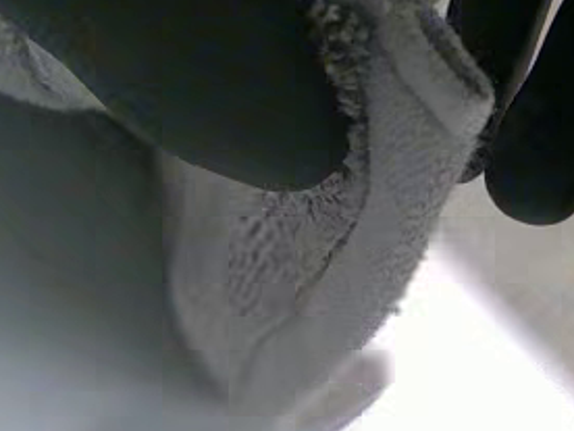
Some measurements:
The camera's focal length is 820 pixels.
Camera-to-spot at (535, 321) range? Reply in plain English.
The depth at the spot at (535, 321) is 0.648 m.
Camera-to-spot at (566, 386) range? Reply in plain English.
The depth at the spot at (566, 386) is 0.645 m.
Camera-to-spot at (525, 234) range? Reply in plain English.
The depth at the spot at (525, 234) is 0.638 m.
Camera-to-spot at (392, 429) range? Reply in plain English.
The depth at the spot at (392, 429) is 0.482 m.
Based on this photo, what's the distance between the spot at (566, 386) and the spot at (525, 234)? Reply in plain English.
From the spot at (566, 386) to the spot at (525, 234) it is 0.132 m.
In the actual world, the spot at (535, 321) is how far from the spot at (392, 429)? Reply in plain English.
Straight-line distance, the spot at (535, 321) to the spot at (392, 429): 0.221 m.
